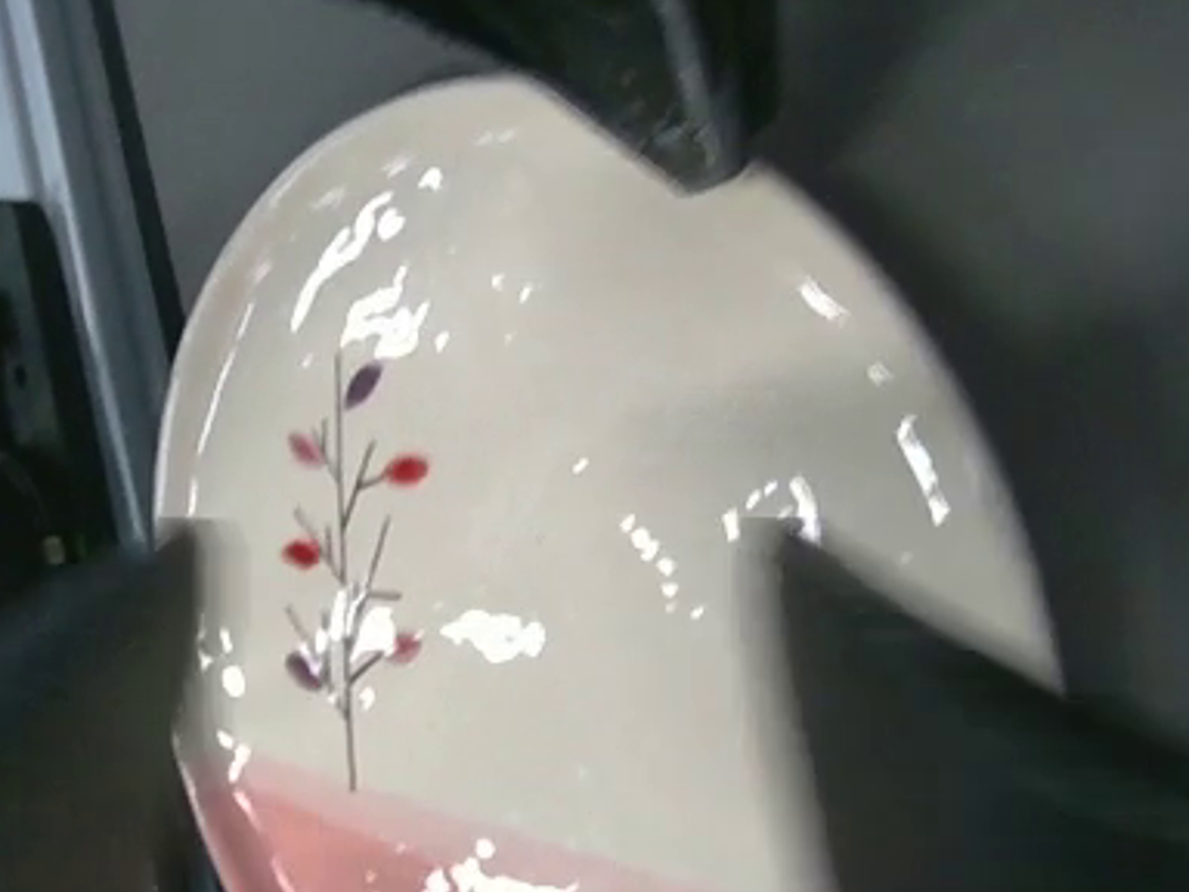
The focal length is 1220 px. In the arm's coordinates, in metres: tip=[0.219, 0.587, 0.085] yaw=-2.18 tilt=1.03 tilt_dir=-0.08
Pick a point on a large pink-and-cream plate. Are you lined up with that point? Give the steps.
Large pink-and-cream plate: pixel (500, 382)
Spot straight below the gripper: (719, 493)
Error right in the picture ≈ -0.046 m
Error up in the picture ≈ 0.015 m
Picture right, in the arm's axes = (cos(yaw), sin(yaw)) = (cos(-2.18), sin(-2.18)) = (-0.572, -0.820)
Picture up, in the arm's axes = (-sin(yaw), cos(yaw)) = (0.820, -0.572)
Move = error right · picture right + error up · picture up = -0.046 · (-0.572, -0.820) + 0.015 · (0.820, -0.572) = (0.039, 0.029) m
New position = tip + move = (0.219, 0.587) + (0.039, 0.029) = (0.258, 0.616) m
Distance to move = √(0.039² + 0.029²) = 0.049 m
Lined up (within 0.02 m)? 0.049 ≥ 0.02, so no
